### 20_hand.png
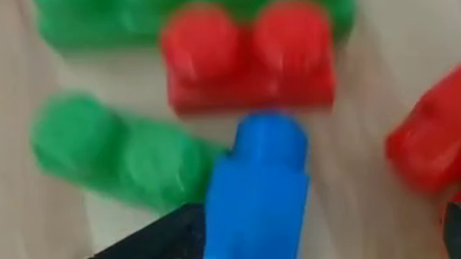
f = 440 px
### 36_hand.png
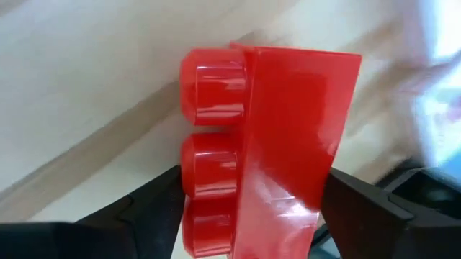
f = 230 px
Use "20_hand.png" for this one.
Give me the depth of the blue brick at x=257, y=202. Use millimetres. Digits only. 136
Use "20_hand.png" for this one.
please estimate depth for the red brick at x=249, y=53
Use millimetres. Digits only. 156
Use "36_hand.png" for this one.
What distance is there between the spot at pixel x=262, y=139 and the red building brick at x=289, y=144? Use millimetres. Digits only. 10
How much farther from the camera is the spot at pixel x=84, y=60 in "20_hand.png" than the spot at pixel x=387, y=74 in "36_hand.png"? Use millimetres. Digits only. 57
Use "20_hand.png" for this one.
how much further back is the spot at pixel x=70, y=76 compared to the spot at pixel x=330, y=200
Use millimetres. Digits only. 30
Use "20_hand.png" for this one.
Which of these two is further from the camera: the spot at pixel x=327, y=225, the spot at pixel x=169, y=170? spot at pixel x=327, y=225
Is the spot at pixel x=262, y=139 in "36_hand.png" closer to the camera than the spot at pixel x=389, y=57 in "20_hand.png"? Yes.
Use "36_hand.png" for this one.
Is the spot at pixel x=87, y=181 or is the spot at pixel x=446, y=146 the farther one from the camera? spot at pixel x=446, y=146
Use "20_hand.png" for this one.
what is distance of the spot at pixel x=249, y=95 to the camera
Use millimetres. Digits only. 160
